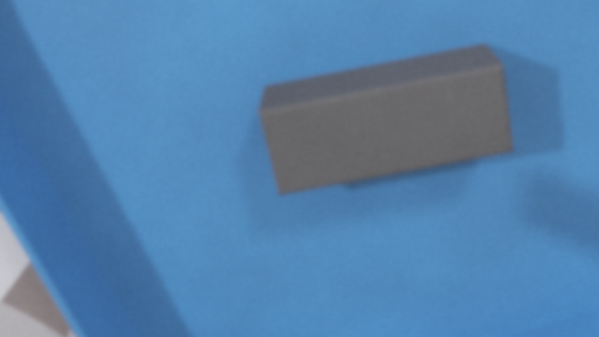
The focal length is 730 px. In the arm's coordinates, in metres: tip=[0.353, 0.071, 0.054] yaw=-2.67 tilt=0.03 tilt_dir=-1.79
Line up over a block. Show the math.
Block: pixel (385, 118)
Going straight down, the gripper lands at: (298, 27)
Gap right in the image ≈ 0.025 m
Gap up in the image ≈ -0.022 m
Image right, in the arm's axes = (cos(yaw), sin(yaw)) = (cos(-2.67), sin(-2.67)) = (-0.891, -0.454)
Image up, in the arm's axes = (-sin(yaw), cos(yaw)) = (0.454, -0.891)
Move = gap right × image right + gap up × image up = 0.025 × (-0.891, -0.454) + (-0.022) × (0.454, -0.891) = (-0.032, 0.008) m
Target = tip + move = (0.353, 0.071) + (-0.032, 0.008) = (0.321, 0.079) m
Distance to move = √((-0.032)² + 0.008²) = 0.033 m
Lined up before the move (within 0.02 m)? 0.033 ≥ 0.02, so no
